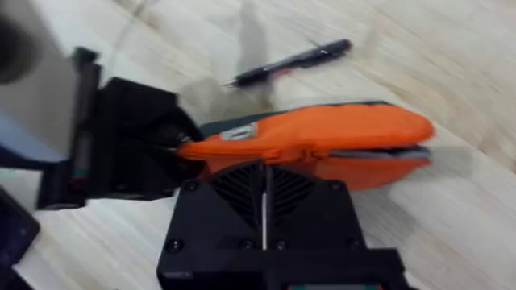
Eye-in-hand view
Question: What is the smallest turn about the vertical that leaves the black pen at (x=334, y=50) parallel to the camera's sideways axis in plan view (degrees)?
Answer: roughly 15°

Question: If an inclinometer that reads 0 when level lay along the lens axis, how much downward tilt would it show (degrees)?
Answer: roughly 79°

